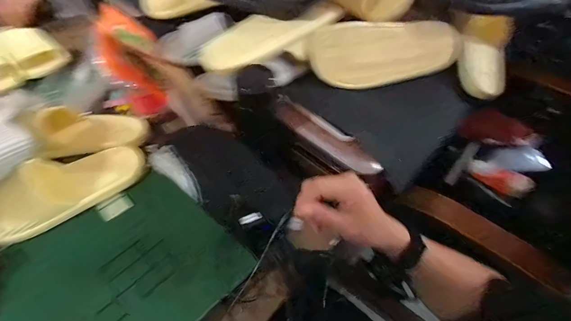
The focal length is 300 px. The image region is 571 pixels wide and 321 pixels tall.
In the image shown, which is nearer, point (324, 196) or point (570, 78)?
point (324, 196)

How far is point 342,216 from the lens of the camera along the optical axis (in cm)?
32.2

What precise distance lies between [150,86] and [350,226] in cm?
37.3

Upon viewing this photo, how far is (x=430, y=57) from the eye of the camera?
0.51 meters

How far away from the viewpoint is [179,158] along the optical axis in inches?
20.38

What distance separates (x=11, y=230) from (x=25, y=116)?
18.4cm

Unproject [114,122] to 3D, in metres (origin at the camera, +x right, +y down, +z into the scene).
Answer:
(-0.334, -0.075, 0.584)

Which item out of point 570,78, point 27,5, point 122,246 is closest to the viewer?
point 122,246

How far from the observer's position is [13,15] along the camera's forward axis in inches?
28.54

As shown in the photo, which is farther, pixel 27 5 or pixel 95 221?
pixel 27 5

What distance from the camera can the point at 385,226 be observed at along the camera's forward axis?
0.34m

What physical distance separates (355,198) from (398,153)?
0.53 m

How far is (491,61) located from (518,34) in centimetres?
11.9

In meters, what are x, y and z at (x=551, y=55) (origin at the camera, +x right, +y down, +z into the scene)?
(0.518, -0.205, 0.581)

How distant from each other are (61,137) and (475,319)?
2.270 feet

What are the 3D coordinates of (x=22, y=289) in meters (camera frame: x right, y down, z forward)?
(-0.359, 0.177, 0.408)

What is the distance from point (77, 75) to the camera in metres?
0.69

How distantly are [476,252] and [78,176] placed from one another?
27.45 inches

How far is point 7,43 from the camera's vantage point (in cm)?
70.3

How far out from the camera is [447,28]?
0.52 metres

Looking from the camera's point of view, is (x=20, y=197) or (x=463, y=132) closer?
(x=20, y=197)

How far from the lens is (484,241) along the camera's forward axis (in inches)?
20.50

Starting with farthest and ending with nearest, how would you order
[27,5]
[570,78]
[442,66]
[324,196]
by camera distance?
[27,5]
[570,78]
[442,66]
[324,196]
